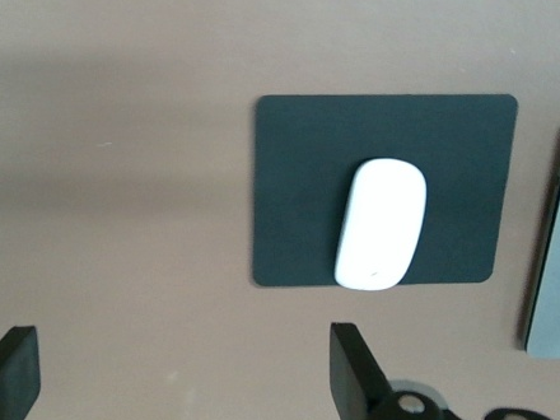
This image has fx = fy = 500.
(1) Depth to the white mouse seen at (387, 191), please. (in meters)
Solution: It's about 0.377 m away.
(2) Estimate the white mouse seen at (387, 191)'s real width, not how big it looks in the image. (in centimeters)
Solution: I'd put it at 5.9 cm.
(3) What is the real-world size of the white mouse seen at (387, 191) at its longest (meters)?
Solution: Probably 0.109 m.
